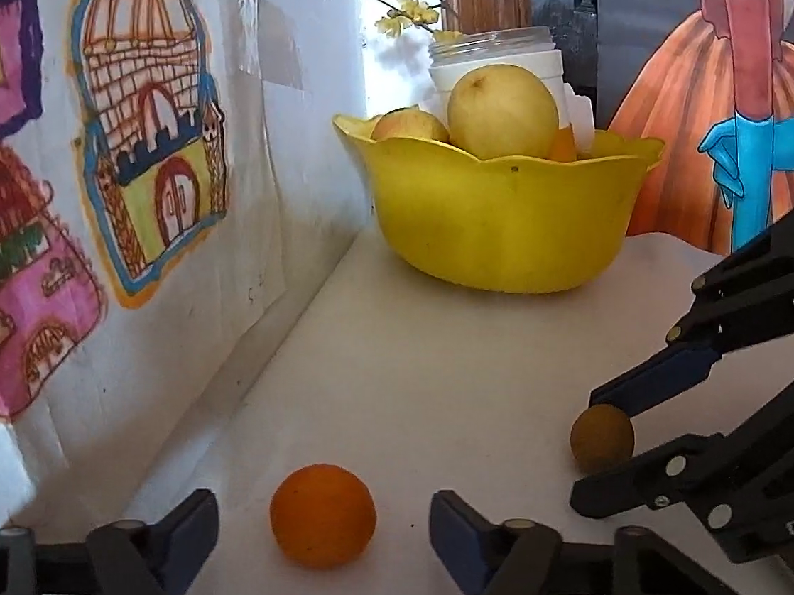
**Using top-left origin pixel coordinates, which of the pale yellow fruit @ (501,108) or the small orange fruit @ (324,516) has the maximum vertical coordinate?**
The small orange fruit

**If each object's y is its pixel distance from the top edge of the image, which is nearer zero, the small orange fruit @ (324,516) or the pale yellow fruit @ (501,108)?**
The pale yellow fruit

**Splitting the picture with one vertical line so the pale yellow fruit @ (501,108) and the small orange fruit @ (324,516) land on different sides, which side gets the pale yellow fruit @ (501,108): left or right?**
Right

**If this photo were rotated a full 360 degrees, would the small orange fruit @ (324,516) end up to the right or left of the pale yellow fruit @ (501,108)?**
Left

